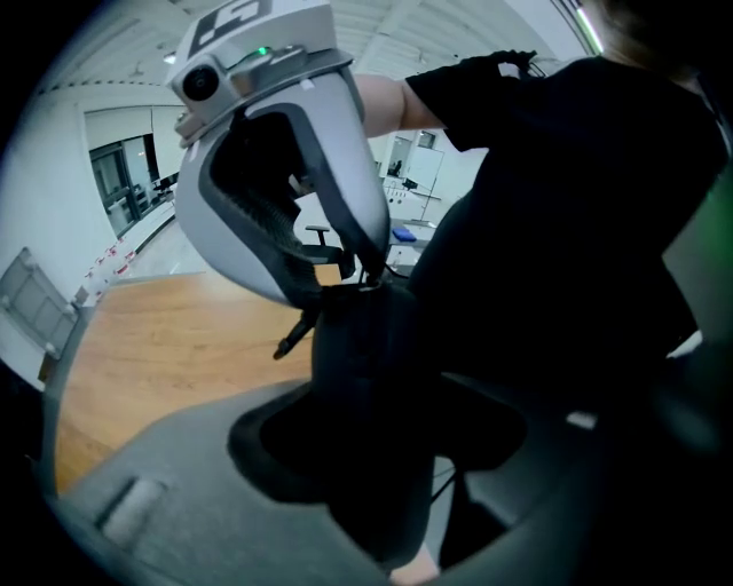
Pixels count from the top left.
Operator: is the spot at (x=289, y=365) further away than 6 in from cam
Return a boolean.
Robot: True
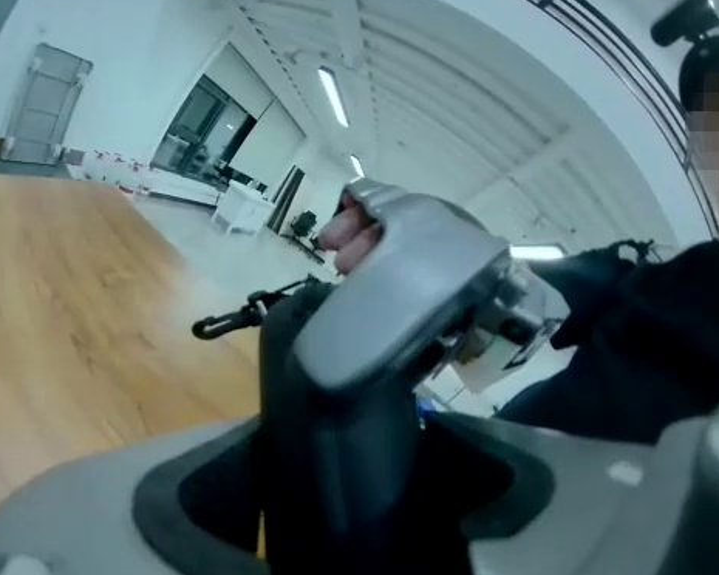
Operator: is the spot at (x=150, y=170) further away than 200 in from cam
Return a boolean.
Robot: False
